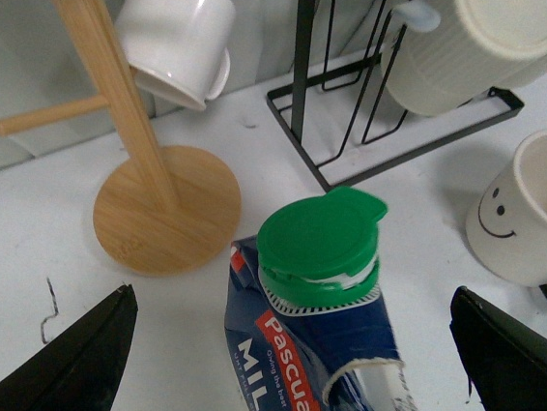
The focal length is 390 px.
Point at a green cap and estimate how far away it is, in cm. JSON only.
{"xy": [321, 238], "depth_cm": 9.4}
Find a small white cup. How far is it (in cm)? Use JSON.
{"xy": [514, 221], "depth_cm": 25.5}
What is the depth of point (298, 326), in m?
0.090
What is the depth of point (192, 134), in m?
0.380
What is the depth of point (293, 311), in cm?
9.1
